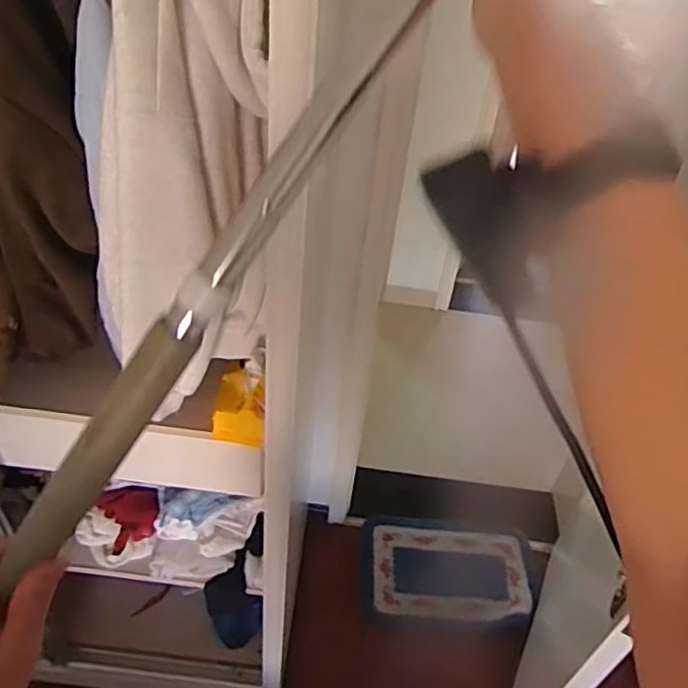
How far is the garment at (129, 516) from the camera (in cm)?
169.7
